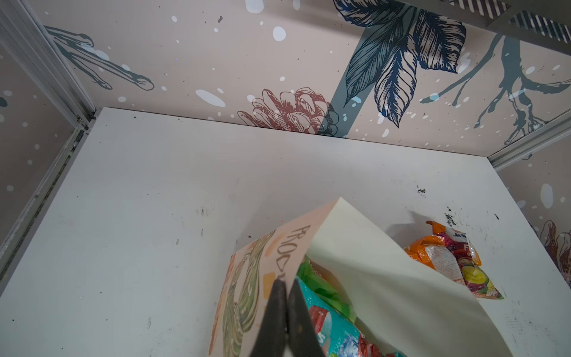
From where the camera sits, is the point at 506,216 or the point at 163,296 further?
the point at 506,216

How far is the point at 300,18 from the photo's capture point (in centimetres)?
34.6

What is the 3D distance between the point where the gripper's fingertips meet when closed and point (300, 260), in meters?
0.015

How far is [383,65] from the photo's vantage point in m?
0.425

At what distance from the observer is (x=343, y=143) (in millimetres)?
554

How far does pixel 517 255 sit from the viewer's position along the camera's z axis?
1.651 feet

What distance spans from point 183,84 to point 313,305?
1.471ft

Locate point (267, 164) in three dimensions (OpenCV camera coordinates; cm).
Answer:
(-4.0, -2.0, 46.3)

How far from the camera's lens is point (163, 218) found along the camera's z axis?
0.357m

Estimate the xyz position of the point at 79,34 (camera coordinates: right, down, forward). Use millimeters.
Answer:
(-347, -220, 340)

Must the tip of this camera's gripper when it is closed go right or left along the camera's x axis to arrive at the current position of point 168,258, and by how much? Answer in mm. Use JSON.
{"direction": "left", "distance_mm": 190}

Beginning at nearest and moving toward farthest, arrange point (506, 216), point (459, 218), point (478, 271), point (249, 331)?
point (249, 331), point (478, 271), point (459, 218), point (506, 216)

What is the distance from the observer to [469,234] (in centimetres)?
50.1

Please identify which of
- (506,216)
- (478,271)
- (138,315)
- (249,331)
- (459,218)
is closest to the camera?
(249,331)

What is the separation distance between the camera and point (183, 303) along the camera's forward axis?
0.307m

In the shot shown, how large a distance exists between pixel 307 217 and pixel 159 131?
1.448 feet

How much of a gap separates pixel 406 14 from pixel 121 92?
1.887ft

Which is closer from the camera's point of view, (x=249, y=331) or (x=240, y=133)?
(x=249, y=331)

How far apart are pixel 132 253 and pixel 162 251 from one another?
1.68 inches

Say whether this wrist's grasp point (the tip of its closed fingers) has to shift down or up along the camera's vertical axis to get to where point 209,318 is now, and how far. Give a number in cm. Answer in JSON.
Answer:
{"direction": "down", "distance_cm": 15.3}

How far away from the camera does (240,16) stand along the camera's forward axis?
33.7 centimetres

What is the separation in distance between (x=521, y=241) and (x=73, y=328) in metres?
0.939

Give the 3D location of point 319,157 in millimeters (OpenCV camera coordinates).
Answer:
(88, -38, 508)

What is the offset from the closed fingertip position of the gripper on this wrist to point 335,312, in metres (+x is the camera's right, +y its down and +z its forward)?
(0.051, 0.077, 0.103)

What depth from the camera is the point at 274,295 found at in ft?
0.266

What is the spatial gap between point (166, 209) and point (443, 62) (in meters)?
0.624
